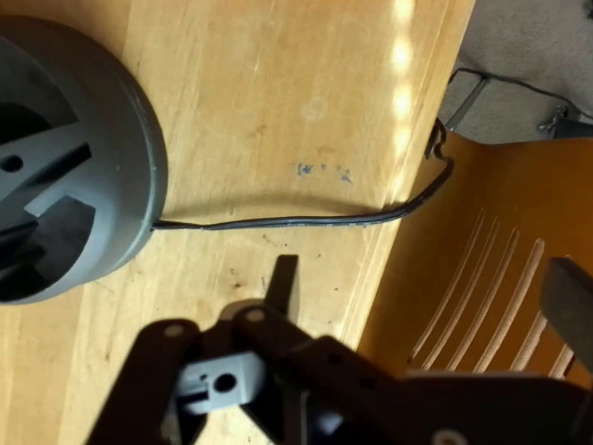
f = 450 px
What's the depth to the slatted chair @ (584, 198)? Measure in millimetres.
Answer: about 332 mm
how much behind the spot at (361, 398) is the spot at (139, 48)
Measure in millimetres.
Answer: about 203 mm
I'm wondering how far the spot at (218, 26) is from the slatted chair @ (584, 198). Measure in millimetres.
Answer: about 290 mm
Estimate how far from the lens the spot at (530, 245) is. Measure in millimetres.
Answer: about 388 mm
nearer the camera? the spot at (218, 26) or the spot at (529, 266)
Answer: the spot at (218, 26)
